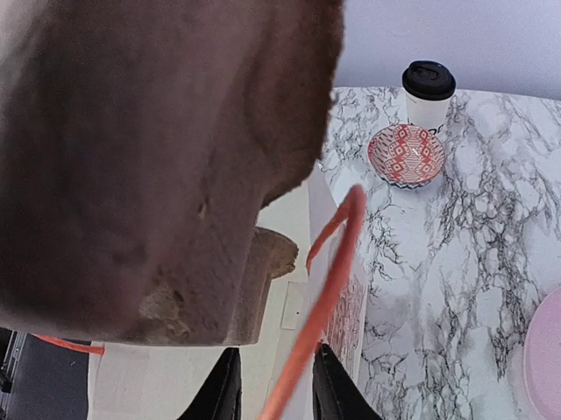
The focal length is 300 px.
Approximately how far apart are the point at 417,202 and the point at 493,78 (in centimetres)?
40.1

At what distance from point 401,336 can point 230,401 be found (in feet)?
1.09

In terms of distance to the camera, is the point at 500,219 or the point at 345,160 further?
the point at 345,160

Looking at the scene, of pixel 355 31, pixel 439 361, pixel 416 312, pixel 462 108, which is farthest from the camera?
pixel 355 31

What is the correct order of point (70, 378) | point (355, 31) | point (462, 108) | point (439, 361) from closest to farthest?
point (439, 361) < point (70, 378) < point (462, 108) < point (355, 31)

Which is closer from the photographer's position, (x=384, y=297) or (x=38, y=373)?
(x=384, y=297)

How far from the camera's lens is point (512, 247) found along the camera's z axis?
34.0cm

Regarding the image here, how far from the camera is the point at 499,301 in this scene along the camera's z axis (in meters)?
0.31

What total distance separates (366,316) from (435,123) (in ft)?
1.06

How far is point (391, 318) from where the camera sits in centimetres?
34.9

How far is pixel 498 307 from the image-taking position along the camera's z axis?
1.009ft

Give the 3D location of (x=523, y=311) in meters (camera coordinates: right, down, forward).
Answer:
(0.334, 0.138, 0.291)

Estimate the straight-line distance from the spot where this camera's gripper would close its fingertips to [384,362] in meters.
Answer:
0.30

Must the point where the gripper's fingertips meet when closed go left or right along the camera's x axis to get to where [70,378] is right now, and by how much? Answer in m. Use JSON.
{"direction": "left", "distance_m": 0.380}

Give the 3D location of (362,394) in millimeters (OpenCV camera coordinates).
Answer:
(108, 226, 309)

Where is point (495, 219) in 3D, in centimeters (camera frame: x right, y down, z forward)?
(33.3, 1.7, 37.0)

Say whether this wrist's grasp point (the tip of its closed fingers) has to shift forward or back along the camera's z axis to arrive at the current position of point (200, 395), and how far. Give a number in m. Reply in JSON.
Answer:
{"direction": "back", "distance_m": 0.029}

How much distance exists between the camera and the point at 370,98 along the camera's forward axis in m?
0.58

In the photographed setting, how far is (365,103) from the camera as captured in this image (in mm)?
571

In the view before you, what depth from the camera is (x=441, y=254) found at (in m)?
0.37

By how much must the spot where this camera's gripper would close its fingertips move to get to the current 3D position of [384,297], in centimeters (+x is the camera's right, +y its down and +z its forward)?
(14.4, 6.5, 27.4)

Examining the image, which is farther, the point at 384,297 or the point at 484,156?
the point at 484,156

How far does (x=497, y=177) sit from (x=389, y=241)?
22.6 cm

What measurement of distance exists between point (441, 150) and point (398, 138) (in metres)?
0.08

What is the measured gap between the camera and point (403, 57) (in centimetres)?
55.5

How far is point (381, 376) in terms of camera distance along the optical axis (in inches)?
12.37

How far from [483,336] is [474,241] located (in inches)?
5.31
